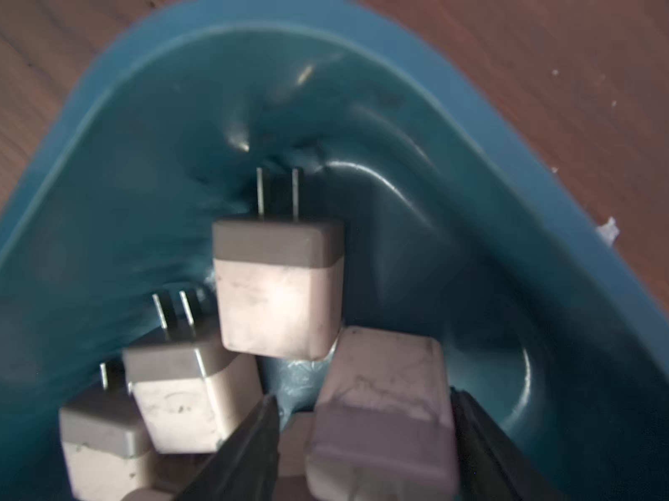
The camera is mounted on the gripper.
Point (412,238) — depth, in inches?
around 4.2 in
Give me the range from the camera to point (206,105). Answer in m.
around 0.063 m
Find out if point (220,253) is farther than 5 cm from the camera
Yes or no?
yes
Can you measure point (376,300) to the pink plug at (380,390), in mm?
around 39 mm
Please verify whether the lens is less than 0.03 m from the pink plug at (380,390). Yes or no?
no
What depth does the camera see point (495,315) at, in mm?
around 105 mm
